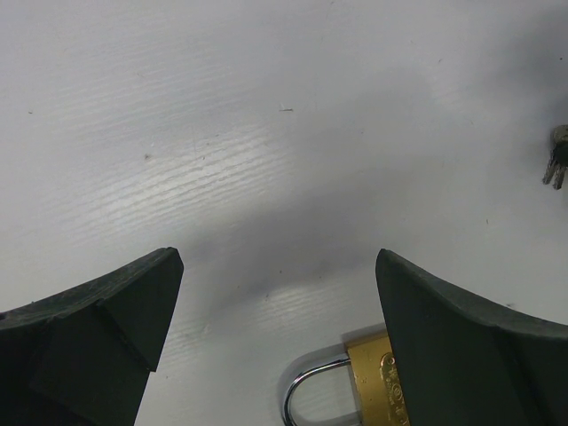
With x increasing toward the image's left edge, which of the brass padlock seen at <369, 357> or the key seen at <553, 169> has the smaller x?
the key
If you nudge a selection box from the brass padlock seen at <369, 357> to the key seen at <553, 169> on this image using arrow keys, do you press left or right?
right
